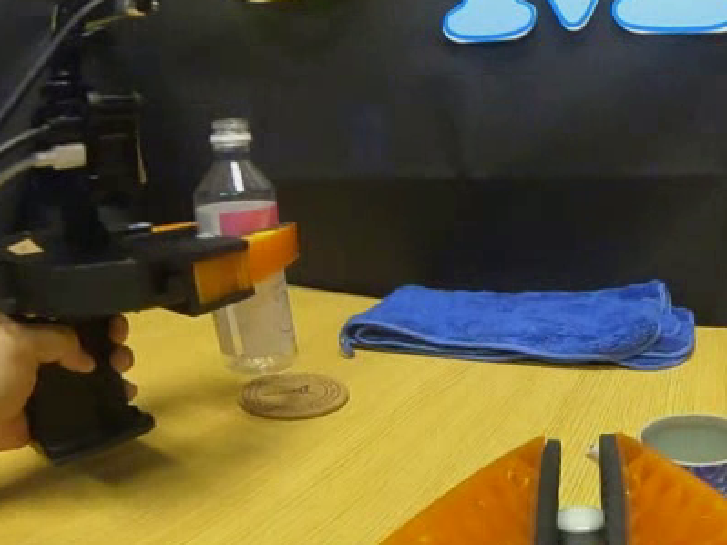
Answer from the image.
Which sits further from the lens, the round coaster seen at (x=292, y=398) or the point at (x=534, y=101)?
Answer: the point at (x=534, y=101)
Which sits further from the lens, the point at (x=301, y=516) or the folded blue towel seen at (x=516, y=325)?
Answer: the folded blue towel seen at (x=516, y=325)
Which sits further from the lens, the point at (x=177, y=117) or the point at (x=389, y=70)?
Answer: the point at (x=177, y=117)
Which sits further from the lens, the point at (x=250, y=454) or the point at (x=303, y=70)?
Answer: the point at (x=303, y=70)
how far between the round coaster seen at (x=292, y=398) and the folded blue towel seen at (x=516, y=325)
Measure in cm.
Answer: 24.4 cm
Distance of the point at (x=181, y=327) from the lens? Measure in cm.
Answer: 68.3 cm
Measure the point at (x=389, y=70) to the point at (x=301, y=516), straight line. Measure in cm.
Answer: 57.0 cm
